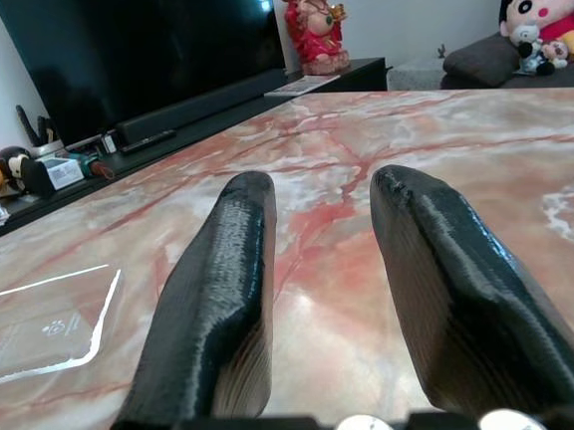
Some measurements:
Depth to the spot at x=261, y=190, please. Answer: around 8.2 cm
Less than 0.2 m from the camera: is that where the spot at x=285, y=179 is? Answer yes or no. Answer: no
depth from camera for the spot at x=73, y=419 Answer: around 22.3 cm
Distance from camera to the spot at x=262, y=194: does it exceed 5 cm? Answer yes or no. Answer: yes
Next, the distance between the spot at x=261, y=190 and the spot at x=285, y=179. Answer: around 37.4 cm
